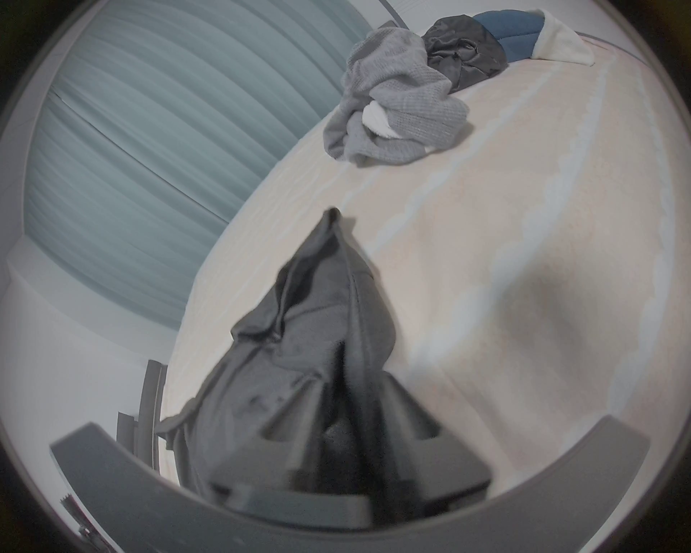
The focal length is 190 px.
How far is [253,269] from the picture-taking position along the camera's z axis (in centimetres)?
27.0

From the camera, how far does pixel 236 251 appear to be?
42.4 cm

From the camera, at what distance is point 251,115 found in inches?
33.14

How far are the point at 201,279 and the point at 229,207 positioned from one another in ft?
2.248

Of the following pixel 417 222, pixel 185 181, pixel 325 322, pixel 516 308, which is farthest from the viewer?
pixel 185 181

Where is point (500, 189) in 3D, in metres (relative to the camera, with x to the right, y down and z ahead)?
(0.094, -0.052, 0.085)

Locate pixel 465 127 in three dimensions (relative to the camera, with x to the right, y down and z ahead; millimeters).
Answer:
(112, -139, 125)

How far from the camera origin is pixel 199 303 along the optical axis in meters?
0.506

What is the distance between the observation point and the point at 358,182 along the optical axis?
186mm

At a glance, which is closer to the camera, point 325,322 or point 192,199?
point 325,322

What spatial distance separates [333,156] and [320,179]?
0.139 ft

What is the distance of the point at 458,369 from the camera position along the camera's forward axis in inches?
2.62

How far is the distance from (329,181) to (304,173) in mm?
146

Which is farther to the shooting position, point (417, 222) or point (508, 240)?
point (417, 222)

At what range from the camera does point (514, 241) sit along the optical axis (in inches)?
2.81

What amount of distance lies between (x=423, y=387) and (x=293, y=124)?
4.577 feet

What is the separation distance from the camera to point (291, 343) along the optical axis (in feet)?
0.499

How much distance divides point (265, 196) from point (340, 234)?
487 millimetres

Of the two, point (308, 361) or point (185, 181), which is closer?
point (308, 361)

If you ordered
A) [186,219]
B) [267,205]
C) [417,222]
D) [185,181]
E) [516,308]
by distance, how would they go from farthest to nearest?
1. [186,219]
2. [185,181]
3. [267,205]
4. [417,222]
5. [516,308]

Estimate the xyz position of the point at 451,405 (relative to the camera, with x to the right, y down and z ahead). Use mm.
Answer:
(44, 54, 61)

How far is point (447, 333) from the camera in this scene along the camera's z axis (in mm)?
77

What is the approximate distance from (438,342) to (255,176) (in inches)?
55.43
